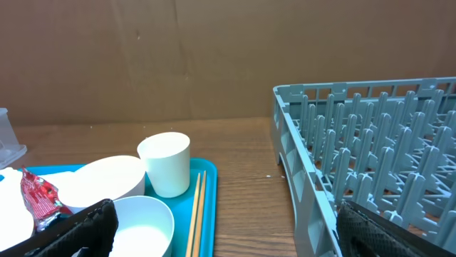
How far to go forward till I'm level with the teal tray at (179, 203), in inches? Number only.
7.9
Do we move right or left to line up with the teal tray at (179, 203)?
left
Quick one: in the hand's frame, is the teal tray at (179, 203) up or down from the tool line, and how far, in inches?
down: 7.2
